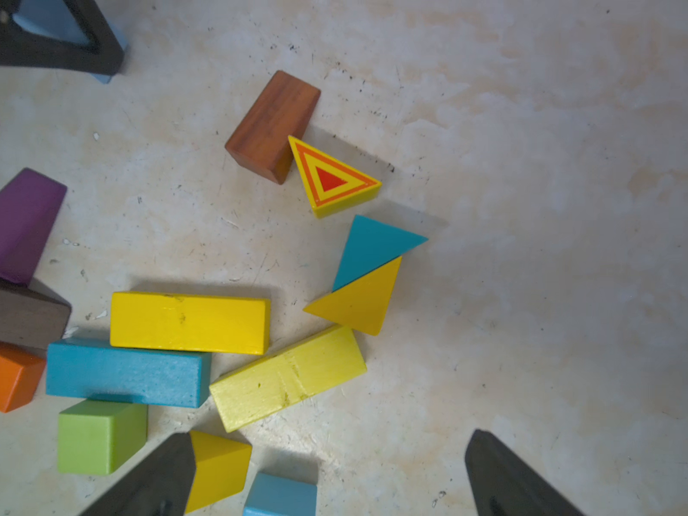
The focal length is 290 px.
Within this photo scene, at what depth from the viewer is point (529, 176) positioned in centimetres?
18.3

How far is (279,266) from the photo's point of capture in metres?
0.178

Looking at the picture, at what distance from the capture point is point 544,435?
17.8 cm

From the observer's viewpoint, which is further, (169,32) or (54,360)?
(169,32)

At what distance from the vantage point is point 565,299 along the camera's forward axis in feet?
0.594

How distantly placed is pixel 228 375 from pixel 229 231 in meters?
0.081

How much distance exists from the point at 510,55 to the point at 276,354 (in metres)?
0.218

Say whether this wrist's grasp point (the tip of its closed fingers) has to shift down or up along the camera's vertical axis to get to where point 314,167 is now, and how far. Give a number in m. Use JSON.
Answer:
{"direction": "up", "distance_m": 0.100}

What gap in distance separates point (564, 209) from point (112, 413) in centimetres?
28.3

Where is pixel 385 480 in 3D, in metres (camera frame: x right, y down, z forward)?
(0.026, 0.129, 0.173)

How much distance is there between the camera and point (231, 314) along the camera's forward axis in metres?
0.162

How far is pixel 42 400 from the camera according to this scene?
171 mm

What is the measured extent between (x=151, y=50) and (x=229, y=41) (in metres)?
0.049

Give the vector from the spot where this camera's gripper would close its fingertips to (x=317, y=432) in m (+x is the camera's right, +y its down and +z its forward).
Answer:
(-0.014, 0.045, 0.081)

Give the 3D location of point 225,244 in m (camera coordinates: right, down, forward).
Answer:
(-0.074, -0.007, 0.177)

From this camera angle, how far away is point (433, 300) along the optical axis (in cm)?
17.9

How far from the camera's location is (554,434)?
0.178 meters

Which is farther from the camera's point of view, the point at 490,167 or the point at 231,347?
the point at 490,167

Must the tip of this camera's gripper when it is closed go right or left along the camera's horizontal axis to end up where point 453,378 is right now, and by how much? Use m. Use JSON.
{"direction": "right", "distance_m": 0.070}

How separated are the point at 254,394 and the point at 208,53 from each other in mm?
194

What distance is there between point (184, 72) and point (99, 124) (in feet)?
0.200

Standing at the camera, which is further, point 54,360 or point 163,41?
point 163,41

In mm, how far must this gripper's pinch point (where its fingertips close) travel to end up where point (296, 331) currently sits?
89

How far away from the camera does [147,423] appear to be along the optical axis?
0.171 metres

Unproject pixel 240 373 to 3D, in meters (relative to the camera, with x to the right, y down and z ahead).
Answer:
(-0.060, 0.062, 0.161)
